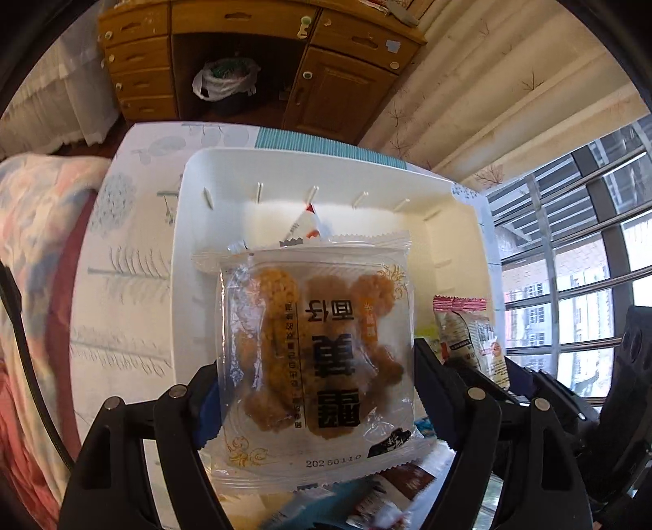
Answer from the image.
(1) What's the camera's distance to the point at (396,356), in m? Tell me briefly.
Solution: The point at (396,356) sits 0.098 metres from the camera.
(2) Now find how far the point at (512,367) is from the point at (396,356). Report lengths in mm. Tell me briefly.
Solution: The Euclidean distance from the point at (396,356) to the point at (512,367) measures 118 millimetres.
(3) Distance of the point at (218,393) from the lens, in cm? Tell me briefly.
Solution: In camera coordinates, the point at (218,393) has a depth of 8.3 centimetres.
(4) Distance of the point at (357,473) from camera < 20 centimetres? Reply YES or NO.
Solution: YES
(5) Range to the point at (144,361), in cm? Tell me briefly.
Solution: In this image, the depth of the point at (144,361) is roughly 20.2 centimetres.
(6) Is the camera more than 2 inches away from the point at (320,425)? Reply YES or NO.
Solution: YES
